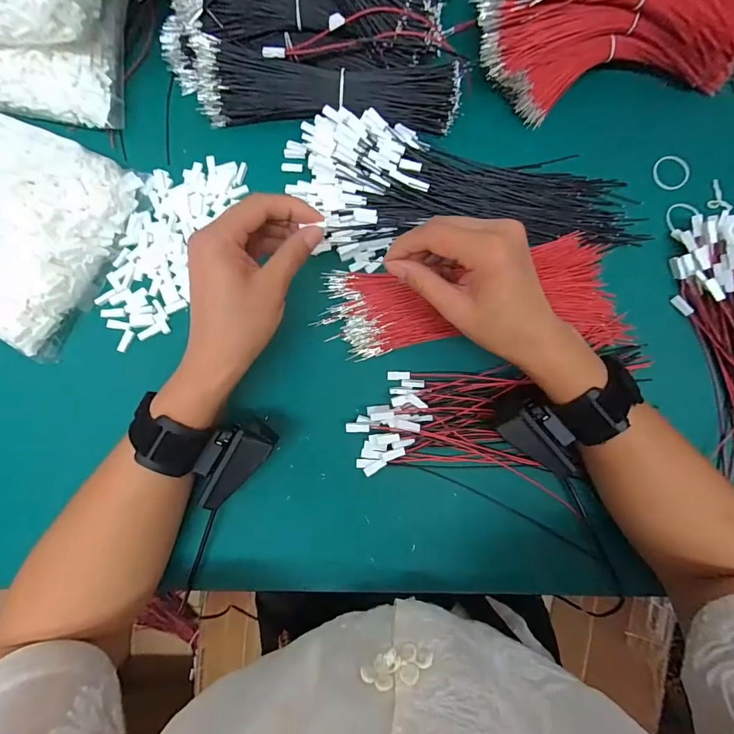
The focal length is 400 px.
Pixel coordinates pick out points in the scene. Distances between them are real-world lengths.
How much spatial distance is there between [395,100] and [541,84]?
0.464 feet

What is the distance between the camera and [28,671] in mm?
221

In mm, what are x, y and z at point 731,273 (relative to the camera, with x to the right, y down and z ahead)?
(305, -78, 334)

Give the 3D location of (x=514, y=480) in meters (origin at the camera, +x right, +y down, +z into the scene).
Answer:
(0.126, 0.097, 0.341)

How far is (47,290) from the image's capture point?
314 millimetres

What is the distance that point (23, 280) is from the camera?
307 millimetres

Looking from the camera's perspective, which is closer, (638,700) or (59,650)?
(59,650)

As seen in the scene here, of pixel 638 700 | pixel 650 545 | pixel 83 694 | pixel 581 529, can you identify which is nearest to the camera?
pixel 83 694

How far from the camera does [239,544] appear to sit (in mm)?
332

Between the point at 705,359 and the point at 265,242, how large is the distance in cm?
39.2

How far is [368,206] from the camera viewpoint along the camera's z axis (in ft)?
1.18

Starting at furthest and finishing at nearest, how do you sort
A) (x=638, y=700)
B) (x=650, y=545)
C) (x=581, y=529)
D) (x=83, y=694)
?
(x=638, y=700) → (x=581, y=529) → (x=650, y=545) → (x=83, y=694)

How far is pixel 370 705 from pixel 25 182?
447 mm

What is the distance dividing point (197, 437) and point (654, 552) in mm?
340

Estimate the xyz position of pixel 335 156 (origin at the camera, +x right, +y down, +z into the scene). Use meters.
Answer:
(-0.027, -0.180, 0.342)

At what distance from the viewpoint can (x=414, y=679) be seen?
23.2cm

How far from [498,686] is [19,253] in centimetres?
44.8

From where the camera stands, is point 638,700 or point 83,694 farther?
point 638,700

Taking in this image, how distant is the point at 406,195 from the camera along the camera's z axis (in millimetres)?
355

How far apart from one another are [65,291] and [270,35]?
287 millimetres

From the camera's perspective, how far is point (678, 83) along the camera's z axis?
39.6cm

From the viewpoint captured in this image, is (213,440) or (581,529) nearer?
(213,440)

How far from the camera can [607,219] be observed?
0.36 m
